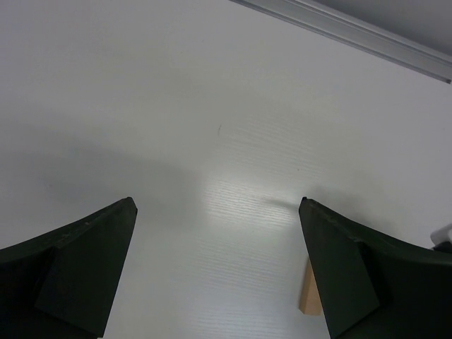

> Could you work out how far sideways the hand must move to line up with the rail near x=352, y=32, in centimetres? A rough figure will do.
right by 19 cm
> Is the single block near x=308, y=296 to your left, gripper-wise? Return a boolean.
false
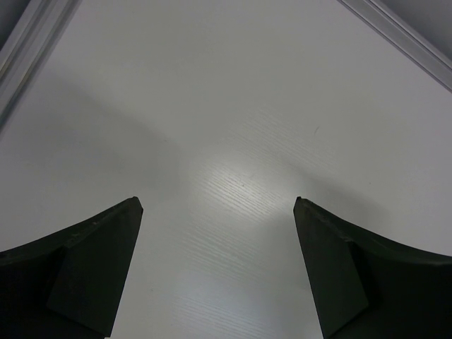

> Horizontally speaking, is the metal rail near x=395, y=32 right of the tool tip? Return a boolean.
true
